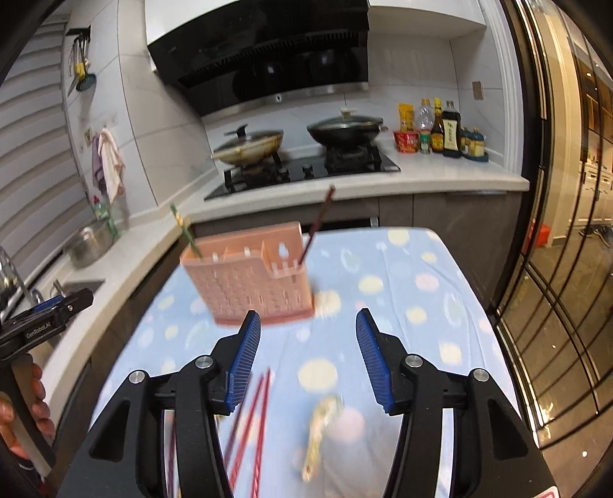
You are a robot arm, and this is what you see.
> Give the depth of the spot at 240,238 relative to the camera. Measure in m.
0.364 metres
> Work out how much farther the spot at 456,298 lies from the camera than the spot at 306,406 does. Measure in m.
0.093 metres
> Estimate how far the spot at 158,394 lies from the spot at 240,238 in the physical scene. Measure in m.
0.317 metres
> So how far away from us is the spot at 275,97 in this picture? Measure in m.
0.985 metres
